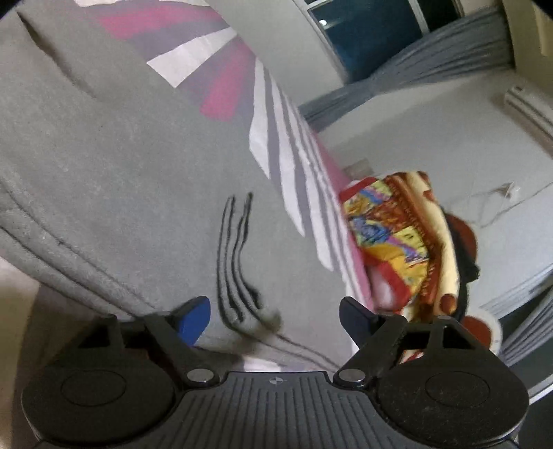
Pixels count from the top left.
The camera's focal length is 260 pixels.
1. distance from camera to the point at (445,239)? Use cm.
Approximately 75 centimeters
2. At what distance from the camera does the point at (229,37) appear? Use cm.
Approximately 69 centimeters
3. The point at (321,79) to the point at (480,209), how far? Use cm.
Approximately 150 centimeters
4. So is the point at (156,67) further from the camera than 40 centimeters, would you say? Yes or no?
No
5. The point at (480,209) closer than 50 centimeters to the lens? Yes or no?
No
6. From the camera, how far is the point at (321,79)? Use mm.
Approximately 1748 millimeters
